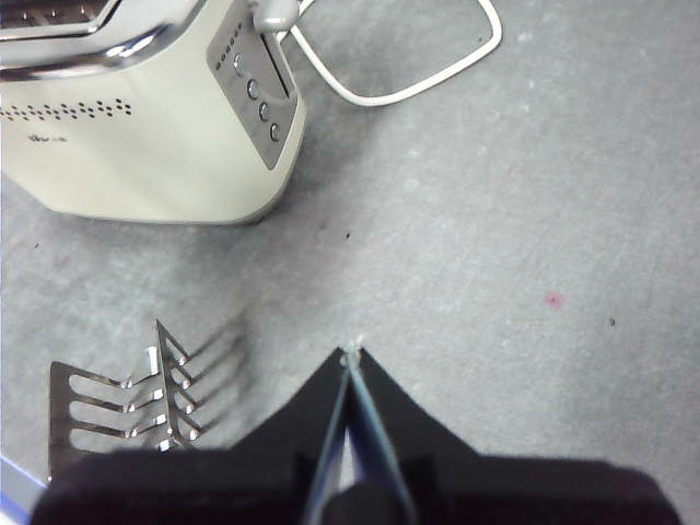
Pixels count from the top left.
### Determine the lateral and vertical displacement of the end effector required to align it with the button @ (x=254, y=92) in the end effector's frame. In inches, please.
2.9 inches to the left / 2.2 inches up

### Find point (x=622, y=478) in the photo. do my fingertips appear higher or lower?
higher

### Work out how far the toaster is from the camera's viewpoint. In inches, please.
11.9 inches

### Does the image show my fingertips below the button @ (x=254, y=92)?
yes

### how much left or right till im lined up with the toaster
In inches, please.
5.0 inches to the left

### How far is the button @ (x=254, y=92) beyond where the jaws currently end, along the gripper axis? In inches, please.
10.2 inches

